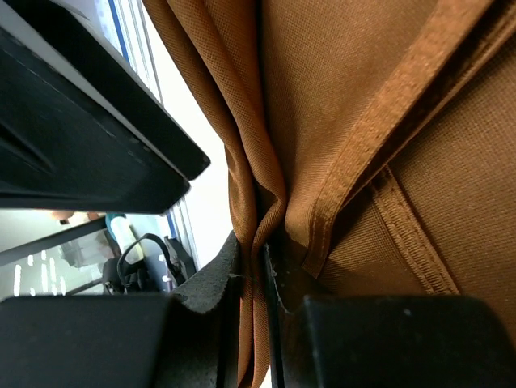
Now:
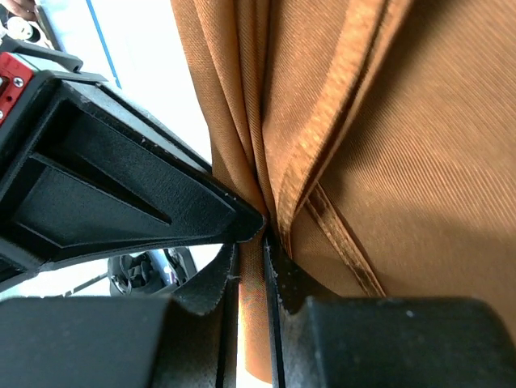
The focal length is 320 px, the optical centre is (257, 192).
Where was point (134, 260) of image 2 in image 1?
[131, 267]
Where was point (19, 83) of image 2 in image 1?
out of view
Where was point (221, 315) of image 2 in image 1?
on the gripper
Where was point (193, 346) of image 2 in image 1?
on the gripper
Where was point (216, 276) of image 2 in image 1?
on the gripper
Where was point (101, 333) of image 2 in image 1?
on the gripper
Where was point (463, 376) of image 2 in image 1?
on the gripper
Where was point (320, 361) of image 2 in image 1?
on the gripper
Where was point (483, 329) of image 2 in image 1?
on the gripper
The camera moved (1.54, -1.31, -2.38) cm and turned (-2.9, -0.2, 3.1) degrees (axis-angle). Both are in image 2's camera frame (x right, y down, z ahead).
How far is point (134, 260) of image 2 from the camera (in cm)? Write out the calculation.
In image 1: (131, 267)
Lens distortion: small
Corrected for the turn = (131, 267) rotated by (2.9, 0.2, -3.1) degrees = (137, 257)
Disparity in x = 137 - 134 = 3 px, too small to triangulate
Depth by eye: about 62.1 cm
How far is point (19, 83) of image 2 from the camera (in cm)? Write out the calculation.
In image 1: out of view, so can't triangulate
Depth by eye: about 8.2 cm
